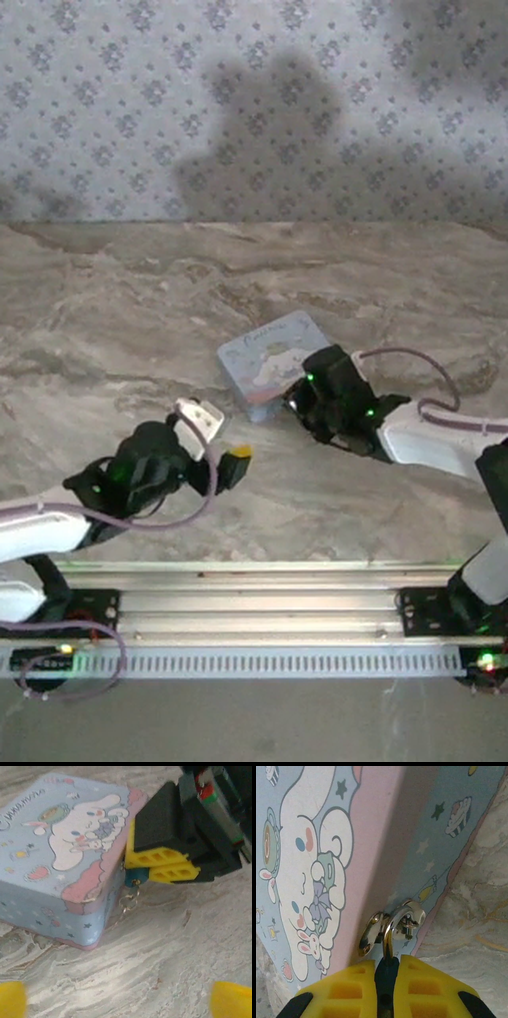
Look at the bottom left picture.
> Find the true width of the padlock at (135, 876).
2.0 cm
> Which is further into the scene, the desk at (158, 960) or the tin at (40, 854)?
the desk
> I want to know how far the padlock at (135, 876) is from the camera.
19.1 cm
